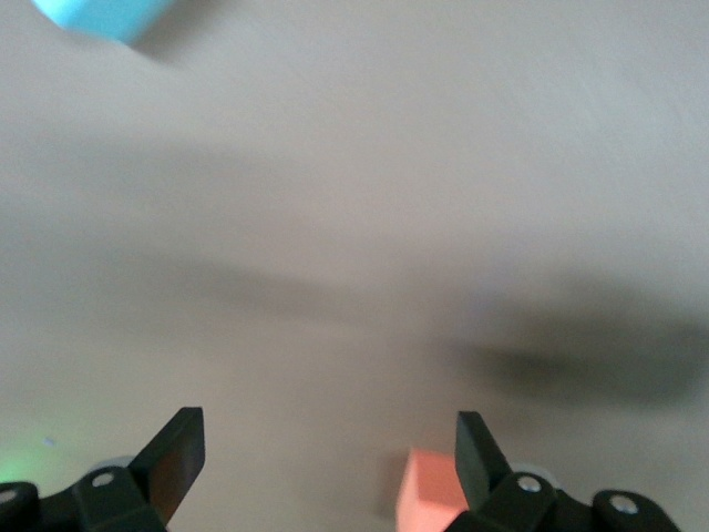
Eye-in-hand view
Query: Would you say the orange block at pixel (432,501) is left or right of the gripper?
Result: right
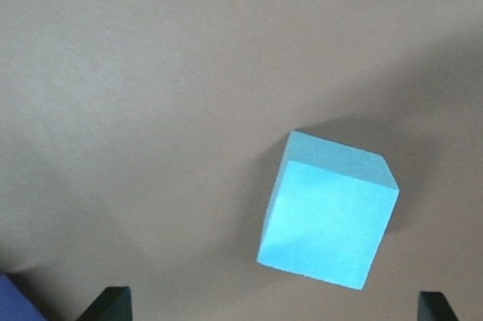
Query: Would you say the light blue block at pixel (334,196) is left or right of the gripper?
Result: right
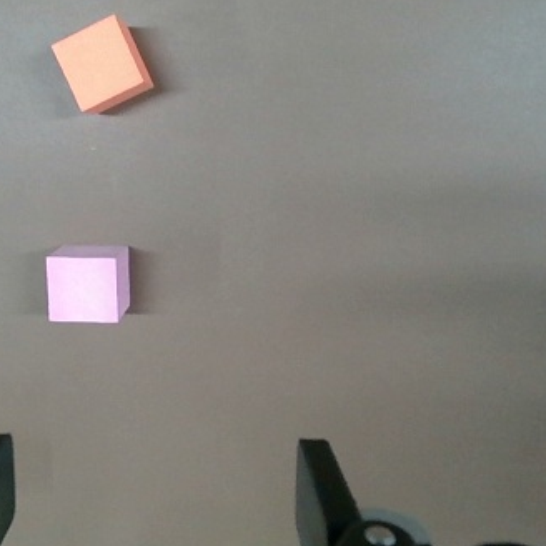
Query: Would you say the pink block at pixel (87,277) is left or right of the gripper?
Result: left
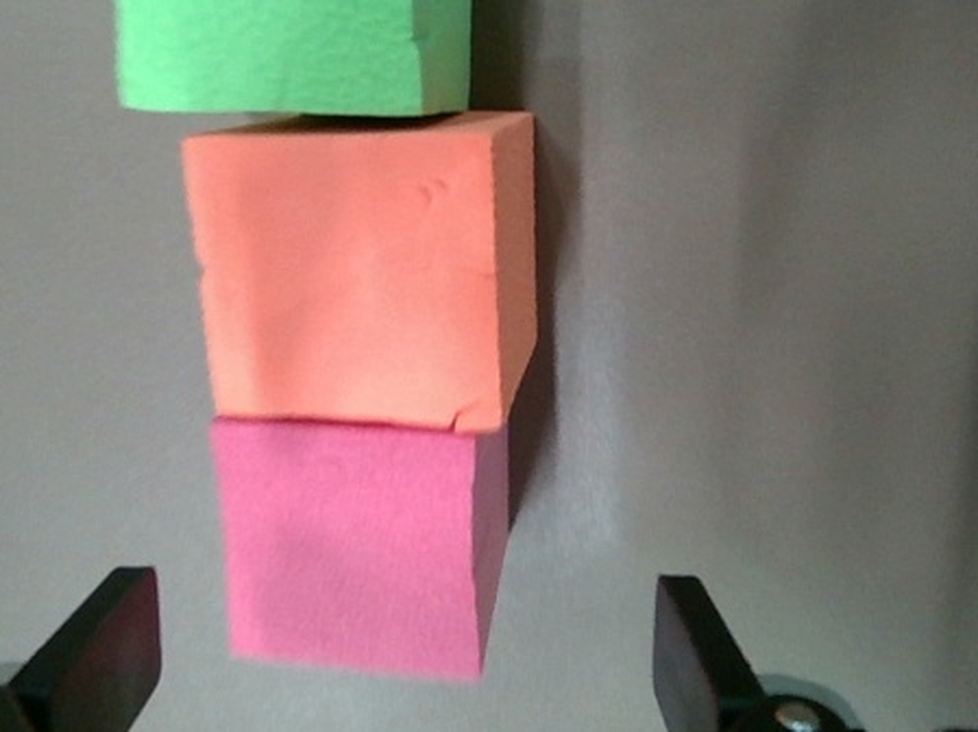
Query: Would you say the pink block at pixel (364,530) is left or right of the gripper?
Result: left
